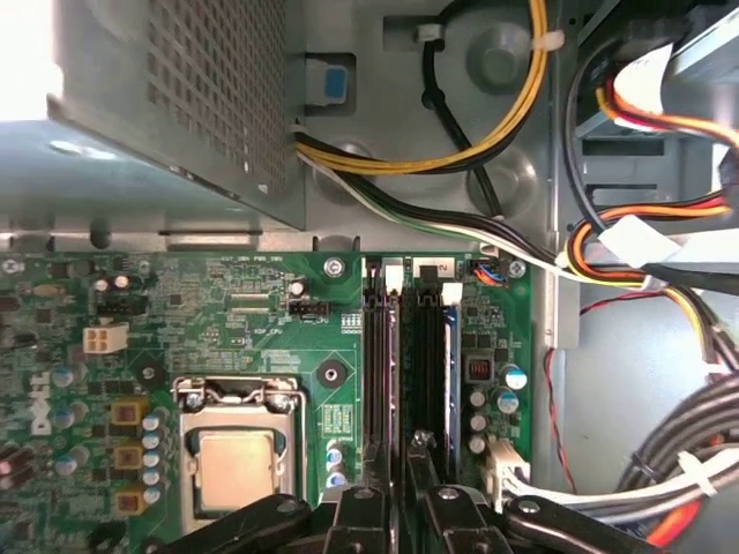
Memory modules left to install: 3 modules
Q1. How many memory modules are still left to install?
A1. 3 modules

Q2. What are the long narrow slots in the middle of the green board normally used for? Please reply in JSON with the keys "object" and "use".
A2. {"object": "memory slots", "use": "holding RAM modules and connecting them to the motherboard"}

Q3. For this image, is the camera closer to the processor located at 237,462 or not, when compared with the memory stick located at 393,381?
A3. no

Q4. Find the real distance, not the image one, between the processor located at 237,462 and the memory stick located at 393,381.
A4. 0.077 meters

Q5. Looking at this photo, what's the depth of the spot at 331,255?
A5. 0.184 meters

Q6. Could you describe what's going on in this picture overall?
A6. This is a view from above into an open desktop computer, with a green circuit board, a bare processor and memory slots exposed inside a grey metal case. Bundles of colourful cables run along the top and right side. The dark jaws of a gripper reach in from the bottom edge, near the memory slots.

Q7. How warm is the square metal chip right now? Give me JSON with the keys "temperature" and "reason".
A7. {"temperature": null, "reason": "A photo can't show how warm the chip is, so I can't tell."}

